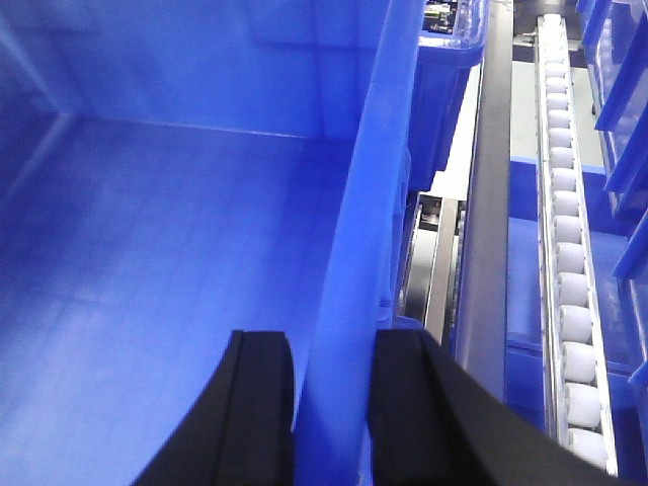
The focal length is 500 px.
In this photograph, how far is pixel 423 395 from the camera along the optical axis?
9.1 centimetres

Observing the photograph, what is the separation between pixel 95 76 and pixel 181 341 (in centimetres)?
21.0

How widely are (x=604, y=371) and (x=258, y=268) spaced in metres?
0.275

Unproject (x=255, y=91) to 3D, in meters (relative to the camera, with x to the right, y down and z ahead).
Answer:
(-0.047, -0.095, 0.346)

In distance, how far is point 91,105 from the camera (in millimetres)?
398

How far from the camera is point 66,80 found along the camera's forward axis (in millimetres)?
380

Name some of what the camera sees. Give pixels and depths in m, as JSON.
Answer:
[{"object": "blue bin", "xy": [153, 224], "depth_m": 0.345}]

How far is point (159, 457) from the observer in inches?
2.82

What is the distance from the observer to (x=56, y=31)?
341 mm

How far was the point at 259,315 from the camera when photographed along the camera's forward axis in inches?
11.77

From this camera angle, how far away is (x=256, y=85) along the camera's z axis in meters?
0.342

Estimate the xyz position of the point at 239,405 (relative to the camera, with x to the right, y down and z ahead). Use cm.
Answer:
(-1.4, 3.0, 8.5)

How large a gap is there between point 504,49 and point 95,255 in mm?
508

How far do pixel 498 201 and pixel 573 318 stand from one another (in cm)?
11.4

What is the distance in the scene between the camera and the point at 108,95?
384mm

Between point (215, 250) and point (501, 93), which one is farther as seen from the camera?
point (501, 93)

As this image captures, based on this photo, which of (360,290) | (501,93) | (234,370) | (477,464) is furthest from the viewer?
(501,93)

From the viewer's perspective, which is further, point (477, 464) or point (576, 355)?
point (576, 355)
